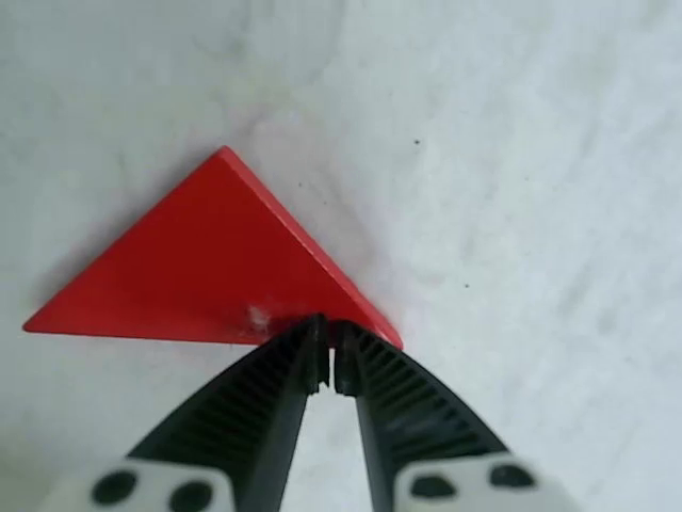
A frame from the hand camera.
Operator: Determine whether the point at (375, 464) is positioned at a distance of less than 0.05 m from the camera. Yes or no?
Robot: no
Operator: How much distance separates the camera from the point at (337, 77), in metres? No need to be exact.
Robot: approximately 0.11 m
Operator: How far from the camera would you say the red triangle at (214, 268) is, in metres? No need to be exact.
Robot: approximately 0.12 m
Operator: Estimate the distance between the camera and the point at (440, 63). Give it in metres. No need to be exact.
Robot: approximately 0.11 m
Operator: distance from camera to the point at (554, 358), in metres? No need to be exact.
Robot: approximately 0.14 m
